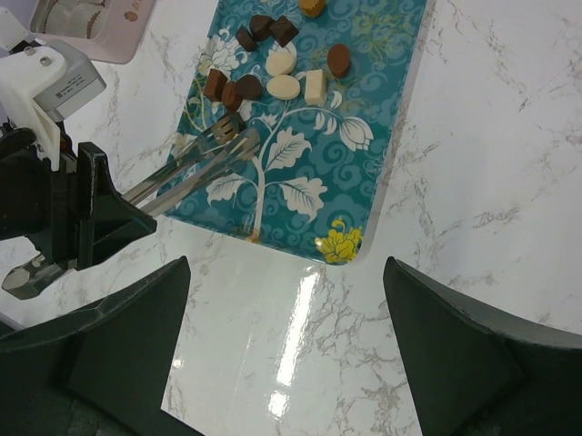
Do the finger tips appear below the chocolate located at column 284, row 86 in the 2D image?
Yes.
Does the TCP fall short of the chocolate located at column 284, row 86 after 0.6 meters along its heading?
no
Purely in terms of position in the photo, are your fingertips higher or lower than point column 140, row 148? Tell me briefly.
In the photo, the fingertips appear lower than point column 140, row 148.
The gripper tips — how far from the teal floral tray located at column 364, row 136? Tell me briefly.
0.257 meters.
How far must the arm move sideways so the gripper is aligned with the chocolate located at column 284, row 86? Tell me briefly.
Just about 0.002 meters to the left.
